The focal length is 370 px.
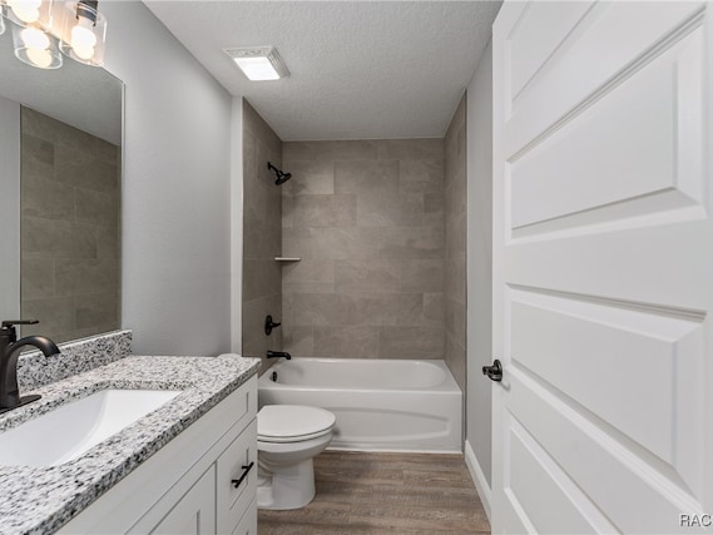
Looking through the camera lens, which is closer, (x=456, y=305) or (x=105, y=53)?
(x=105, y=53)

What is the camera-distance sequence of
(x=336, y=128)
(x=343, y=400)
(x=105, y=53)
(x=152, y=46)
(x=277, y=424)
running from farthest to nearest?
(x=336, y=128) > (x=343, y=400) > (x=277, y=424) > (x=152, y=46) > (x=105, y=53)

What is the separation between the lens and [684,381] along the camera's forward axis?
475mm

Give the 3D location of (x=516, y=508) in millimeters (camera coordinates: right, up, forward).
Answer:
(445, -664, 998)

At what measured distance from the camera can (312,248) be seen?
341 centimetres

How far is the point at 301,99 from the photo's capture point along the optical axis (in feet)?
8.43

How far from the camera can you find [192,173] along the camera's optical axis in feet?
6.65

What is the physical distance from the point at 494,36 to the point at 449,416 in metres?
2.21

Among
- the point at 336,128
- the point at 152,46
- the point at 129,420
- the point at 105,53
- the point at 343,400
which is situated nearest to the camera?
the point at 129,420

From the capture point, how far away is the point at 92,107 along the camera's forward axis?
53.9 inches

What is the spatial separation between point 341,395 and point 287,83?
2.09 meters

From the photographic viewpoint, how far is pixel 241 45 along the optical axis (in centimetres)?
193

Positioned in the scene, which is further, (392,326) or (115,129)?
(392,326)

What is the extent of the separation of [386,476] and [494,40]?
228 cm

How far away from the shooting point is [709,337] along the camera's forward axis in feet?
1.43

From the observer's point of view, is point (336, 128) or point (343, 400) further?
point (336, 128)

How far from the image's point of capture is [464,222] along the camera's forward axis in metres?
2.46

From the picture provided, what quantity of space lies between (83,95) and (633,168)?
165cm

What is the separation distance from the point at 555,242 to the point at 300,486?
1.87 meters

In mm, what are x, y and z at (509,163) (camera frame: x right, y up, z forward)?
(453, 307, 1067)

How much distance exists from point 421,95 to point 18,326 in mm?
2383

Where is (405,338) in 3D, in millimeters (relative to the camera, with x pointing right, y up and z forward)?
(448, -645, 3309)

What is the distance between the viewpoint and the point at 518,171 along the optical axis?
994 millimetres
